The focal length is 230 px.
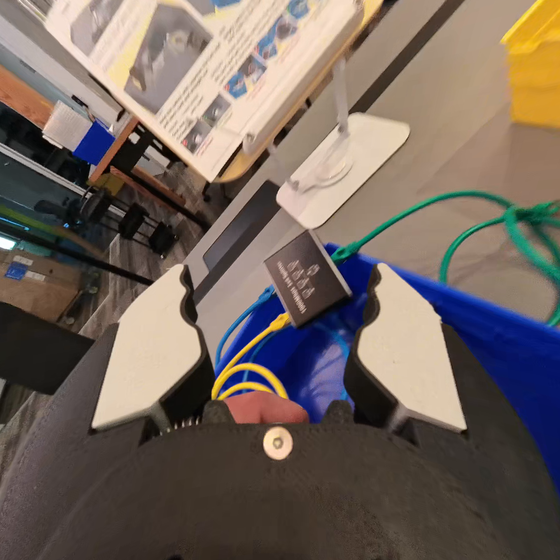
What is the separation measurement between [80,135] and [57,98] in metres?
2.581

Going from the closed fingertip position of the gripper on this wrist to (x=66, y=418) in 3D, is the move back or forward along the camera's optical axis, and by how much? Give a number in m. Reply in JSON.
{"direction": "back", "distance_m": 0.086}

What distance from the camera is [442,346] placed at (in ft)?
0.245

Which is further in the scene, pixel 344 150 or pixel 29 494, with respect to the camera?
pixel 344 150

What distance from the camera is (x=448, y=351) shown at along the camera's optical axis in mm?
73

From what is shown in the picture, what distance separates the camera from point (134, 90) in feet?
1.008

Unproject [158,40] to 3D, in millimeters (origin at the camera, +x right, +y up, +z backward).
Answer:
(-154, 305, -299)

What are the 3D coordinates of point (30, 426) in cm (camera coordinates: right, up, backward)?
(-294.5, -172.8, -277.6)

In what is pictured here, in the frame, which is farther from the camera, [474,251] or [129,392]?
[474,251]

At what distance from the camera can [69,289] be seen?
299.9cm

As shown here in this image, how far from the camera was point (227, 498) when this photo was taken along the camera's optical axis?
0.137 feet

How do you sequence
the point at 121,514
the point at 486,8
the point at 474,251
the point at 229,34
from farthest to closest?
1. the point at 486,8
2. the point at 229,34
3. the point at 474,251
4. the point at 121,514

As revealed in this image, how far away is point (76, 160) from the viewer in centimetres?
310.7

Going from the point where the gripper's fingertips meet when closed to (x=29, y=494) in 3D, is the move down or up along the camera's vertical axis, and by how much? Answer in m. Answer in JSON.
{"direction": "down", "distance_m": 0.052}

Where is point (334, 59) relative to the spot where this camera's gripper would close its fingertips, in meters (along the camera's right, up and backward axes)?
(0.068, 0.266, -0.152)

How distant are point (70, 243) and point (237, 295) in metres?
4.850

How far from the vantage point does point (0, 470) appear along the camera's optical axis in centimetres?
282.8

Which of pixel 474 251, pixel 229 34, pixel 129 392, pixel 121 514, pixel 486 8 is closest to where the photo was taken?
pixel 121 514

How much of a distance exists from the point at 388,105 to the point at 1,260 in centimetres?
394.6

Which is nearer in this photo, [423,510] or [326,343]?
[423,510]

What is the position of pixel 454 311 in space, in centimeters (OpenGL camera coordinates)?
(13.6, -2.4, -18.3)

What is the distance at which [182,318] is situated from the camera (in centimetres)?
8.6

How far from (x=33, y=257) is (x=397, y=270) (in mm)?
4178

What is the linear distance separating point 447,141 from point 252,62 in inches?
11.17

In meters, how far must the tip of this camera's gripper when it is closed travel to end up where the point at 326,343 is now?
0.208

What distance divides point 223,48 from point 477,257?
39.4cm

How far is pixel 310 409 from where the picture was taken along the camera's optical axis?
29.5 cm
